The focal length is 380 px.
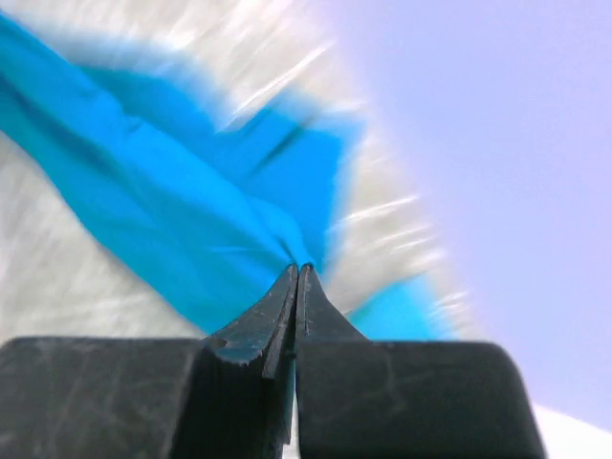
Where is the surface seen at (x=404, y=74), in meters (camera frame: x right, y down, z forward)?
(0.111, -0.185, 0.453)

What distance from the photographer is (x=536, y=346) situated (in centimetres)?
50.7

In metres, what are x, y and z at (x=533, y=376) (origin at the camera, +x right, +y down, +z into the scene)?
(0.321, 0.217, 0.543)

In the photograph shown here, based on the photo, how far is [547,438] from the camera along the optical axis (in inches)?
19.97

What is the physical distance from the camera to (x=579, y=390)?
0.485m

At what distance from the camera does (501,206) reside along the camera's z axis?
437 mm

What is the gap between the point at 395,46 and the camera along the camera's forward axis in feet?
1.457

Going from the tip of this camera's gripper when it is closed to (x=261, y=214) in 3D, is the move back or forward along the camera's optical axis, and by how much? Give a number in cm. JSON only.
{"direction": "forward", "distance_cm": 29.4}

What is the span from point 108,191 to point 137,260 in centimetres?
7.7

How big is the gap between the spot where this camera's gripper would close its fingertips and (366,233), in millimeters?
367

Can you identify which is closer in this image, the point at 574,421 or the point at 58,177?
the point at 58,177

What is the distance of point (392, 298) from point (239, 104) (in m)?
0.310

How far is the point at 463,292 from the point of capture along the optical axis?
561 millimetres

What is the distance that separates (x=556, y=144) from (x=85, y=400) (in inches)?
16.33

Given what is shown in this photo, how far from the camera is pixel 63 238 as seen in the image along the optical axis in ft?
1.244

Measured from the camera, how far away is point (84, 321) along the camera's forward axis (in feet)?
1.251

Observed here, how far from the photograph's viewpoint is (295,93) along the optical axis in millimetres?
483

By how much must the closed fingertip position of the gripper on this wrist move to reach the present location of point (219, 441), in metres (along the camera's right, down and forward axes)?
(-0.005, 0.006, -0.107)

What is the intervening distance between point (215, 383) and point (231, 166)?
0.423 m

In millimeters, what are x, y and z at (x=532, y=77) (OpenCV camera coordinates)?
(198, -136, 337)

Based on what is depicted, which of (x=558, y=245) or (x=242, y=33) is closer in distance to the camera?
(x=558, y=245)

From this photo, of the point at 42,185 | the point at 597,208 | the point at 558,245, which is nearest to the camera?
the point at 597,208

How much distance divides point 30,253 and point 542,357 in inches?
24.74

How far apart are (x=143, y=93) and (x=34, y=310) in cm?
25.1

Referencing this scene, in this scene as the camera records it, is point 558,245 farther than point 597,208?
Yes

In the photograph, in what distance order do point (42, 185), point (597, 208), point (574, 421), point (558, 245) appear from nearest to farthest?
point (597, 208) → point (42, 185) → point (558, 245) → point (574, 421)

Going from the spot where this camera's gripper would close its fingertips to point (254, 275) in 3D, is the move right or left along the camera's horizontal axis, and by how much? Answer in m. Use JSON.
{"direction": "left", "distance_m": 0.059}
